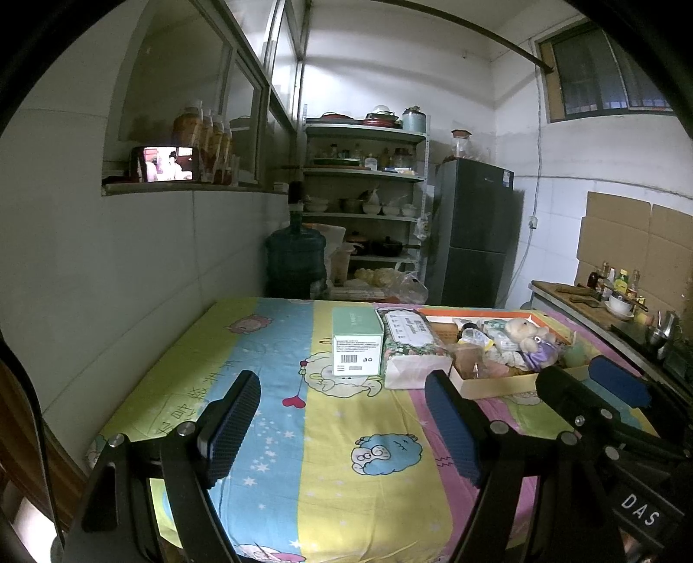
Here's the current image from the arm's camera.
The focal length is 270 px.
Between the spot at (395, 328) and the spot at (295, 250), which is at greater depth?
The spot at (295, 250), I'd say.
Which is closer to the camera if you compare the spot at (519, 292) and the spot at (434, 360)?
The spot at (434, 360) is in front.
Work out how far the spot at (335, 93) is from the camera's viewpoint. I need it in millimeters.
Looks like 1903 millimeters.
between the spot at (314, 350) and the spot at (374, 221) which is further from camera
My answer is the spot at (374, 221).
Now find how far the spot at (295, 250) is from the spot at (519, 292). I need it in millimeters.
Roughly 1975 millimeters in a straight line.
